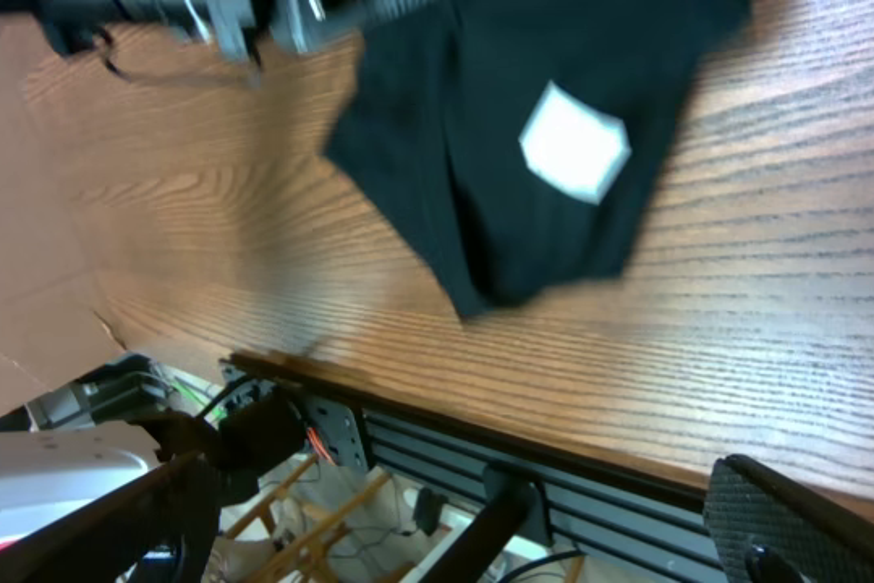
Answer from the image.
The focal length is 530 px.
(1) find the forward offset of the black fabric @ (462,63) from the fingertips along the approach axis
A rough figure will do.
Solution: around 23 cm
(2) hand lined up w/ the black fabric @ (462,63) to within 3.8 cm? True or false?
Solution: false
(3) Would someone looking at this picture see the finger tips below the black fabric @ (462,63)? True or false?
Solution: true
